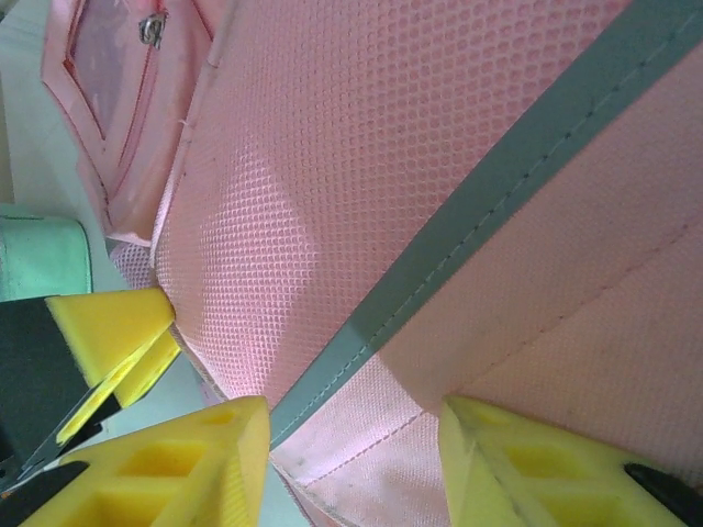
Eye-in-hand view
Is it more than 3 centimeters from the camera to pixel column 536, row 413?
Yep.
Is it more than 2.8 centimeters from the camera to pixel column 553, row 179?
Yep.
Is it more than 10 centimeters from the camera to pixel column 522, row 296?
Nope.
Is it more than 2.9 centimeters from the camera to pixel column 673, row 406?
Yep.
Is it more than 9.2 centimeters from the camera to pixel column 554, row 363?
Nope.
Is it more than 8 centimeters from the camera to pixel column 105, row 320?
Yep.
